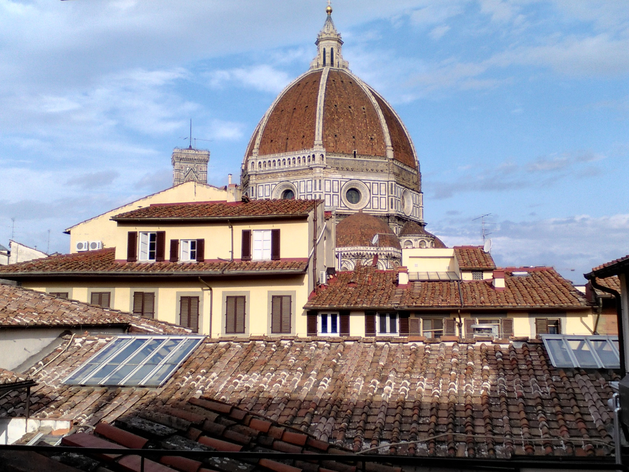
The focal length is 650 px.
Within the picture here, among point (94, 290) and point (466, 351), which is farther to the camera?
point (94, 290)

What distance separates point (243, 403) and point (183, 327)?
984cm

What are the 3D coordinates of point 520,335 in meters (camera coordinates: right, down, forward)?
(7.06, 3.41, 22.32)

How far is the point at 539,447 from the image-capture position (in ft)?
28.0

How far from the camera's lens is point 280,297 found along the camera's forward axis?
22.5 meters

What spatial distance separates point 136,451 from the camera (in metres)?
4.45

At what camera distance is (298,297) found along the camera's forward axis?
2259cm

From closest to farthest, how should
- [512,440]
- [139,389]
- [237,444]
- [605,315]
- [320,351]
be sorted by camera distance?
[237,444] < [512,440] < [139,389] < [320,351] < [605,315]

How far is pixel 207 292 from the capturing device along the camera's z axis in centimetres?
2286

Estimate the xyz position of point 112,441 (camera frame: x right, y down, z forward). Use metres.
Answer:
(-1.89, 1.93, 6.10)

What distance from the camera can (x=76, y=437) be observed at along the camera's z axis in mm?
5842

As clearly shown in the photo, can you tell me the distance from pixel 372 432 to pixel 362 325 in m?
14.1

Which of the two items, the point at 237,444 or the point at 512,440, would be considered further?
the point at 512,440

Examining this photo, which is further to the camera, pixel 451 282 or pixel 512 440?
pixel 451 282

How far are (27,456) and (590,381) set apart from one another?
8.60 m

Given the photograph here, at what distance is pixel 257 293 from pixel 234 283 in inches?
35.6

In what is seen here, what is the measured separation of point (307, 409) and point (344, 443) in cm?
118

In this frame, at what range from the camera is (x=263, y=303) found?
22404 mm

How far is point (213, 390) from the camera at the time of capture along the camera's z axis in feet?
35.4

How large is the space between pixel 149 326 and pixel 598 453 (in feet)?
39.2

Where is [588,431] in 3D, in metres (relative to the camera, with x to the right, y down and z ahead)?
(3.73, 2.67, 8.85)

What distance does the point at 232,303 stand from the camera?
22.6 metres

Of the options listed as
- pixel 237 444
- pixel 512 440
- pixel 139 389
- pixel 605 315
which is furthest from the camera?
pixel 605 315
